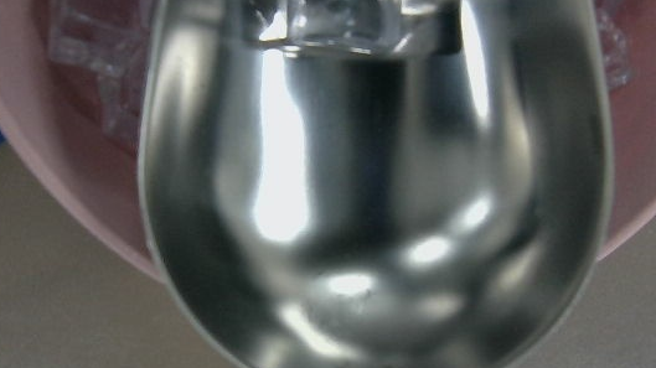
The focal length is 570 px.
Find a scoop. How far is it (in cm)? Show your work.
Location: (375, 221)
Edges: (159, 265), (590, 265)
Size in pixels = 590 - 159 = 431 px
Actual size: about 9.6 cm
Distance = focal length * actual size / size in pixels = 570 * 9.6 / 431 = 12.7 cm
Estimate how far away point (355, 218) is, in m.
0.14
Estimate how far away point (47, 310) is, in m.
0.23
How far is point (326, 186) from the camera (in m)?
0.14
